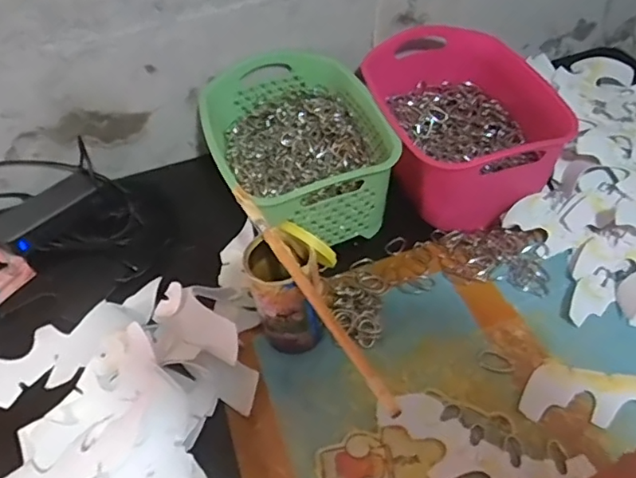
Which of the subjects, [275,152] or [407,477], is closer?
[407,477]

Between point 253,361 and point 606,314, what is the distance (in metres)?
0.37

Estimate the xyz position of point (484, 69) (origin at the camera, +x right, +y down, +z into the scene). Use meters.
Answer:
(0.234, -0.238, 0.740)

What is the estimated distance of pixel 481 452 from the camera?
18.52 inches

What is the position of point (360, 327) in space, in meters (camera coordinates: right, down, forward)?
(0.045, 0.091, 0.567)

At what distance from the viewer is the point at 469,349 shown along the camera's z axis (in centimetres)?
54.5

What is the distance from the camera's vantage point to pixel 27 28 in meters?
0.61

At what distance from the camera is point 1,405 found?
0.56 metres

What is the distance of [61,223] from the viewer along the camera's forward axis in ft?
2.27

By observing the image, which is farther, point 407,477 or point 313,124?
point 313,124

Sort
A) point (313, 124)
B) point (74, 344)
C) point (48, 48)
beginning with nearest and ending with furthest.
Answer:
point (74, 344) < point (48, 48) < point (313, 124)

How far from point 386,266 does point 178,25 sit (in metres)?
0.39

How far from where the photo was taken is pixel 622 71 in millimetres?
793

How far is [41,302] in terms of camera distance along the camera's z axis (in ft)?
2.09

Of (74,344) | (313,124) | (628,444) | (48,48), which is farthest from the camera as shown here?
(313,124)

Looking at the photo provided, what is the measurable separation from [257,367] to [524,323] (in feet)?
0.91

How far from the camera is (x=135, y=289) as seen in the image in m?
0.64

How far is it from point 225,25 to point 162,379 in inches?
17.02

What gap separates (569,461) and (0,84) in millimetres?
718

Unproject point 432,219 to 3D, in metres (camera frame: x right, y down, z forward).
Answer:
(0.138, -0.024, 0.651)

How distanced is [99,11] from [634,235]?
2.139 ft

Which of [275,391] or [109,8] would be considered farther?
[109,8]

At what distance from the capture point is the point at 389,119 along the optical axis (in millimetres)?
606
